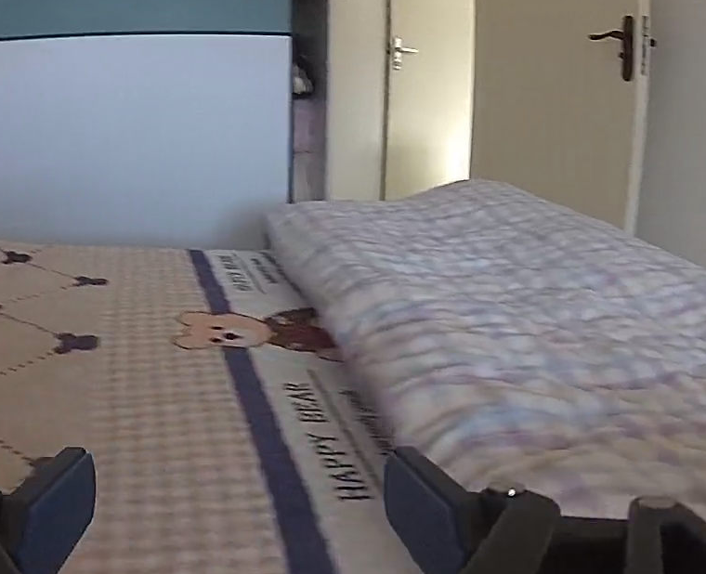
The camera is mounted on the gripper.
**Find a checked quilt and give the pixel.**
(574, 332)

